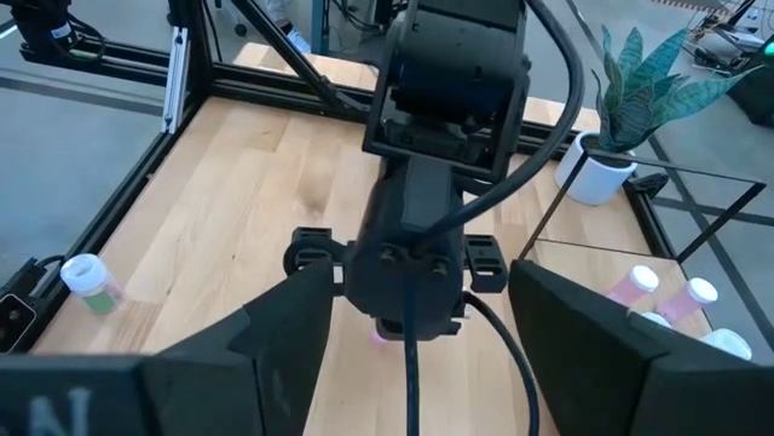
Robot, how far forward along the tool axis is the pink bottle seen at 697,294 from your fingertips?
roughly 0.253 metres
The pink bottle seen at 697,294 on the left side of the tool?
no
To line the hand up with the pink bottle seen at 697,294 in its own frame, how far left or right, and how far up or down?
0.315 metres to the right / 0.166 metres down
